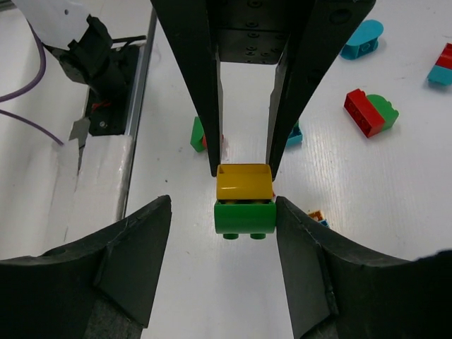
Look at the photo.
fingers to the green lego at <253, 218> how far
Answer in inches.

0.8 in.

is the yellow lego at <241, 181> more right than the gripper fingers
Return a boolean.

True

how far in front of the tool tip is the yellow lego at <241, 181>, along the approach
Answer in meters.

0.013 m.

